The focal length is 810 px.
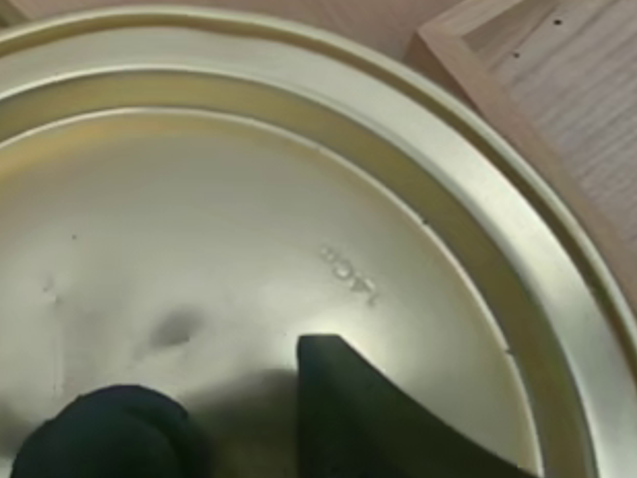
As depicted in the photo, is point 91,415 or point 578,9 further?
point 578,9

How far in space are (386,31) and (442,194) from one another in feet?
0.321

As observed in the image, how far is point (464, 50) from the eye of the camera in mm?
204

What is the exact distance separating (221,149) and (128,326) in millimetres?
37

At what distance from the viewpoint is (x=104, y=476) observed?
0.350 feet

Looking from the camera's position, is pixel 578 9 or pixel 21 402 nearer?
pixel 21 402

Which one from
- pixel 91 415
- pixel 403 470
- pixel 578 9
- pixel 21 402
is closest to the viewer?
pixel 403 470

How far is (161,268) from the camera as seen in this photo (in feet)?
0.467

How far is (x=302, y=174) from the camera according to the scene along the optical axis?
150 mm

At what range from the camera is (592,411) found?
0.140 meters

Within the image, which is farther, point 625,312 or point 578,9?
point 578,9

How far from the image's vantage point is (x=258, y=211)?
0.483 feet

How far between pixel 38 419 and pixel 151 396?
0.93 inches

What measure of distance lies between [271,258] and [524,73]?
0.109 m

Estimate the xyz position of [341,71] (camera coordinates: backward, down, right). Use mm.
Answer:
(-148, -31, 4)

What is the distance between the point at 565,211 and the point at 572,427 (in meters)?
0.036

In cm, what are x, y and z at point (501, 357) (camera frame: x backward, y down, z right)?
(-14.4, 2.0, 3.0)

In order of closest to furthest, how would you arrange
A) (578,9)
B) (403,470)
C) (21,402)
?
1. (403,470)
2. (21,402)
3. (578,9)

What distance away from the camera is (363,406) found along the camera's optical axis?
9.4cm

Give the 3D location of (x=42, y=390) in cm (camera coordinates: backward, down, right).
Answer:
(-13.4, 2.6, -4.7)

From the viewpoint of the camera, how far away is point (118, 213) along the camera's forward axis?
0.146 meters

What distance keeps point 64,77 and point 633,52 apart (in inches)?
6.01

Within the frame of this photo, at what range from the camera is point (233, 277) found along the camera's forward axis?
0.143 meters
